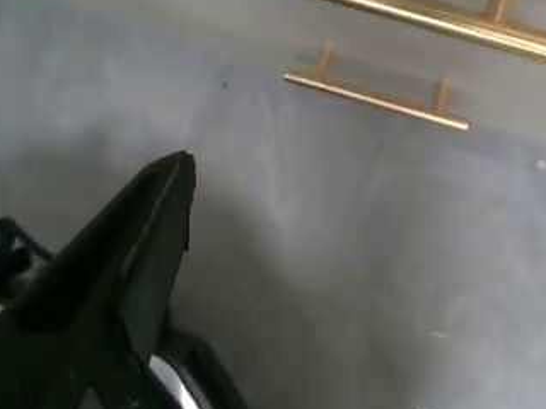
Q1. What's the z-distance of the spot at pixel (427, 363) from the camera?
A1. ~59.5 centimetres

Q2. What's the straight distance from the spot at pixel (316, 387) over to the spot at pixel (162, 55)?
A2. ~40.9 centimetres

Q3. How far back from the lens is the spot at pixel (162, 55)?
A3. ~64.6 centimetres

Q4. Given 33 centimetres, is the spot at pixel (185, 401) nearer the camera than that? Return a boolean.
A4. False

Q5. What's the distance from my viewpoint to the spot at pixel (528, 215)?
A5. ~57.3 centimetres

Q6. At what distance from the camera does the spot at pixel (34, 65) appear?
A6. ~67.4 centimetres

